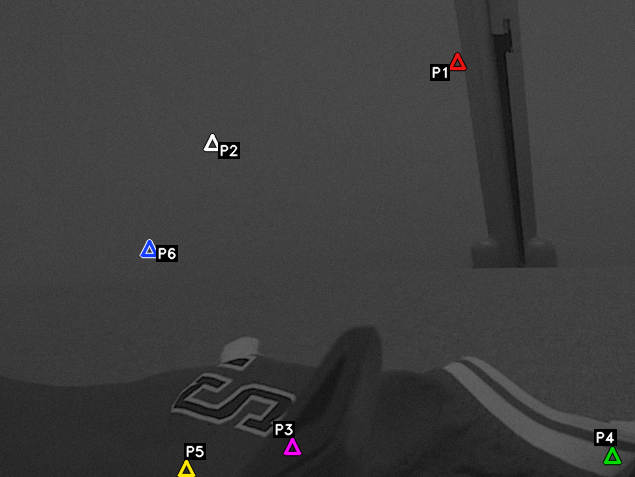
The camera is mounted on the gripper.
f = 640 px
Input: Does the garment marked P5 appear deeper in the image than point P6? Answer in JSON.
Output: {"estimate": false}
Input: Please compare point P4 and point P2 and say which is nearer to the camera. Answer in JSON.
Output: {"estimate": "point P4"}
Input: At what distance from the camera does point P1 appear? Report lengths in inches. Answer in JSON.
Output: {"estimate_in": 28.9}
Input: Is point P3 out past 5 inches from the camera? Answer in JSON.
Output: {"estimate": false}
